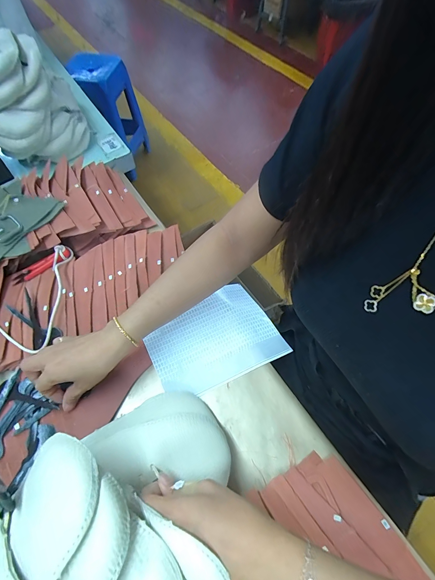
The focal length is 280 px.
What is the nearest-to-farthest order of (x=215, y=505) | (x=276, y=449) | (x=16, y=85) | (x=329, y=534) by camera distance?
(x=215, y=505)
(x=329, y=534)
(x=276, y=449)
(x=16, y=85)

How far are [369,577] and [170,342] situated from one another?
0.33m

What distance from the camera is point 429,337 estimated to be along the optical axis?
0.19 m

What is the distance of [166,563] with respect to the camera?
0.19 meters

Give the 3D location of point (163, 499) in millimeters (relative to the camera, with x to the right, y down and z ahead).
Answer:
(-47, 181, 226)

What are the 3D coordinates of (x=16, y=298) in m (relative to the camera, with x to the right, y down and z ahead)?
(-0.320, 0.015, 0.427)

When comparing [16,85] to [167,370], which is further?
[16,85]

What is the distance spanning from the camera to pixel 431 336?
0.615ft

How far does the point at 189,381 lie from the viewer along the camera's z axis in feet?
1.33

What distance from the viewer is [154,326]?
0.37 m

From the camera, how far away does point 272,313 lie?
73.0cm

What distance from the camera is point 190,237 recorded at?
82.1 centimetres

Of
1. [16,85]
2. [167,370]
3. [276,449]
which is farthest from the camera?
[16,85]

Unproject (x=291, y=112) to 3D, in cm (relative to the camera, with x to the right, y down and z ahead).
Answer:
(52.6, -126.7, 220.6)

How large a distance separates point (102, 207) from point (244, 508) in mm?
493

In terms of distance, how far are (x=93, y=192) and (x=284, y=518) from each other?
0.57 m

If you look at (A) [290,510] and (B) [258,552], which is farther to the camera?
(A) [290,510]

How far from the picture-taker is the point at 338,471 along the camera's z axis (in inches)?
13.35

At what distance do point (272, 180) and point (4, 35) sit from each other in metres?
0.53

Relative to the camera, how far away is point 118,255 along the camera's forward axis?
47.9 cm

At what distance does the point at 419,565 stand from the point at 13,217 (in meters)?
0.71

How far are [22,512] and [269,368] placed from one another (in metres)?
0.32

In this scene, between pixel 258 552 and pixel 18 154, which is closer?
pixel 258 552
